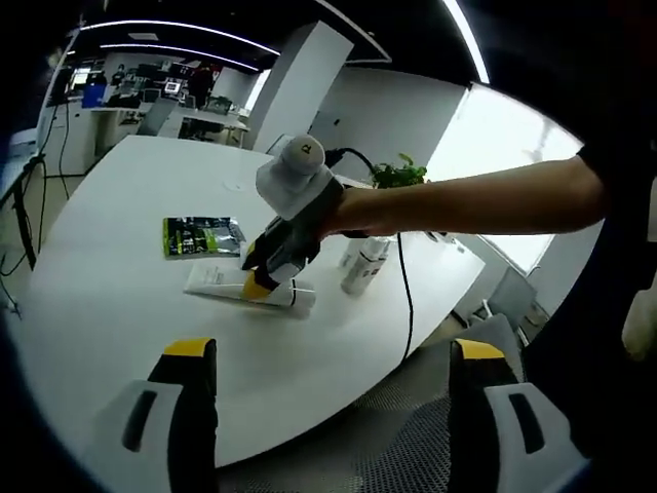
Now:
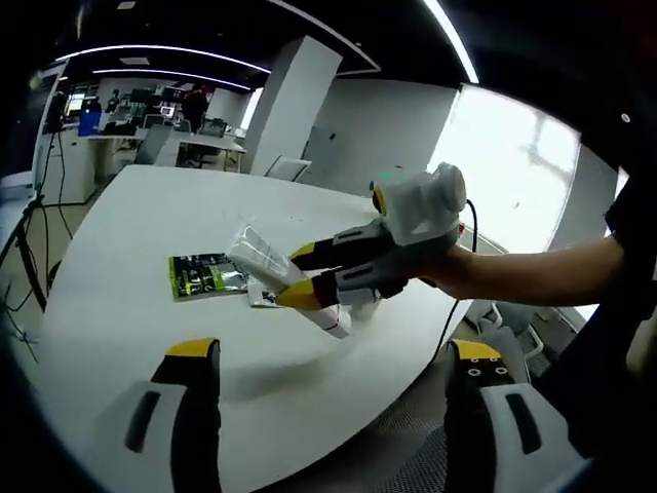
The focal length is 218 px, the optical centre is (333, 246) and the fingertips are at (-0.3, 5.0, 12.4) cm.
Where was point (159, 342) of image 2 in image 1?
[150, 298]
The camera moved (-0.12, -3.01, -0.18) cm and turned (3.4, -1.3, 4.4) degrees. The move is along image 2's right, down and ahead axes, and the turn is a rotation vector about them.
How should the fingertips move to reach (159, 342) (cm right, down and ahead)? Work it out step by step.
Match in image 1: (150, 298)
Lens distortion: too large to triangulate
Depth by eye ~ 19.5 cm
Right of the camera ~ -22.8 cm
Down from the camera ~ 12.6 cm
Offset = (right, down, depth) - fingertips = (-22.8, 12.6, 19.5) - (-0.3, 5.0, 12.4) = (-22.5, 7.6, 7.1) cm
Would the fingertips close on that exact spot? no
